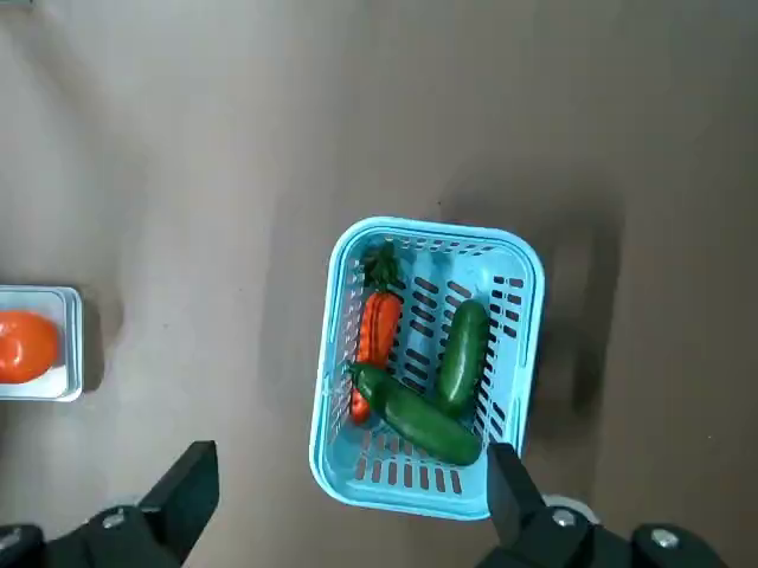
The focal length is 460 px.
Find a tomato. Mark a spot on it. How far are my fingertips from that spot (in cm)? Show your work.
Where the fingertips would meet: at (355, 446), depth ≈ 15.6 cm
Tomato: at (27, 348), depth ≈ 51.5 cm
Forward = object depth - fingertip depth = 51.5 - 15.6 = 35.9 cm
Right of the fingertips ≈ -39.1 cm
Down from the fingertips ≈ 1.6 cm
Straight-line distance = √(forward² + right² + down²) = √(35.9² + (-39.1)² + 1.6²) = 53.1 cm
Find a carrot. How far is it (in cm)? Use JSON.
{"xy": [377, 330], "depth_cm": 54.0}
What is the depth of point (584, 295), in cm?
56.7
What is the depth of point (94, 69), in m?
0.585
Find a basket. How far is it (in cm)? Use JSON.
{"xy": [432, 231], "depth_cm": 42.0}
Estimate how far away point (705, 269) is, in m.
0.559
